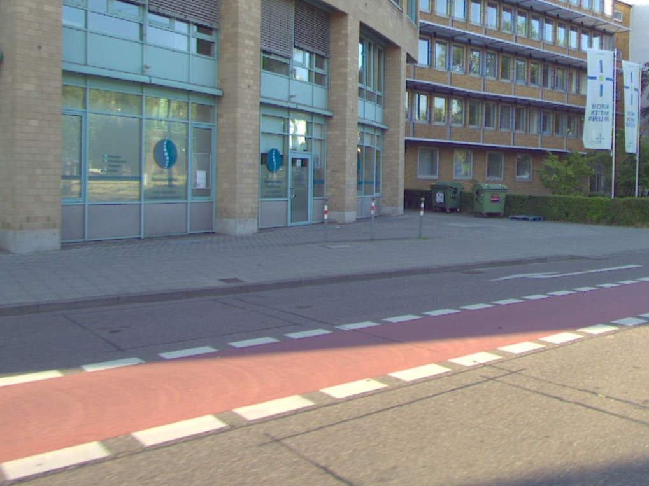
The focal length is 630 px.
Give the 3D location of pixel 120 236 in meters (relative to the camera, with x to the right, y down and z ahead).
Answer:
(-4.57, -0.15, 14.49)

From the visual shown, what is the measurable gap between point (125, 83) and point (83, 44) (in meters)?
1.21

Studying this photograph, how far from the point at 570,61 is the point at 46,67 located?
130 feet

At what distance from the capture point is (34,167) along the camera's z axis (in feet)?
40.0

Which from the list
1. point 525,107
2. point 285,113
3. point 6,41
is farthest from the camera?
point 525,107

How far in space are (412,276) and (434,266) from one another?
3.52 ft

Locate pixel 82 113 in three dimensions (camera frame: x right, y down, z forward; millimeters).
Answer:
(-5125, -2656, 13568)

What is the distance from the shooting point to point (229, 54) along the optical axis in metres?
16.1

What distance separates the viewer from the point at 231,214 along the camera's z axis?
645 inches

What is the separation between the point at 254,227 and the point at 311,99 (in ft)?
17.6

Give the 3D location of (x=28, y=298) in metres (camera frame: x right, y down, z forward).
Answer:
(-3.81, 0.67, 8.47)

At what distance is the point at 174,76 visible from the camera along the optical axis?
15.3 metres

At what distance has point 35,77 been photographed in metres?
12.0

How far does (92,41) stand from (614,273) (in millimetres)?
11685

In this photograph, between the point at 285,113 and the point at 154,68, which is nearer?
the point at 154,68

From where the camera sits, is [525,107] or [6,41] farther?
[525,107]

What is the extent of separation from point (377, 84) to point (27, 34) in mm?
16140

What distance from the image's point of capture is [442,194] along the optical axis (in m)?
29.3

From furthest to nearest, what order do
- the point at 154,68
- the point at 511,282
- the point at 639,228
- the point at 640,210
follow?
the point at 640,210, the point at 639,228, the point at 154,68, the point at 511,282

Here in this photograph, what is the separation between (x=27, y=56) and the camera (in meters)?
11.9

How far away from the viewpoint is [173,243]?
1390 cm

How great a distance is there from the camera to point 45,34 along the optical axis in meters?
12.1

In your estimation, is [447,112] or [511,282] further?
[447,112]
